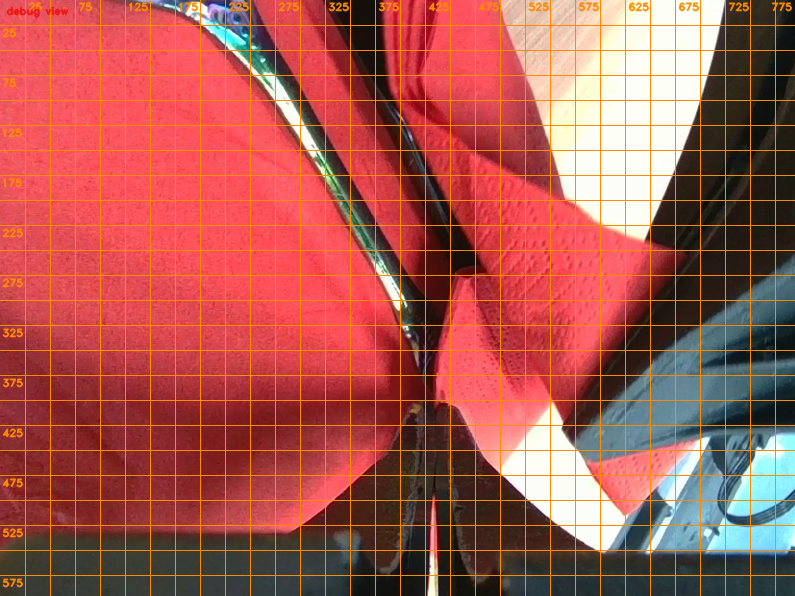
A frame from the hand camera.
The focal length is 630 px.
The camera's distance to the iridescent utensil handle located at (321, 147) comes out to 112 mm.
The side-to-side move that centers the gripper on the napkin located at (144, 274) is 45 mm left.
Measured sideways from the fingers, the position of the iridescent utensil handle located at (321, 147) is 20 mm left.
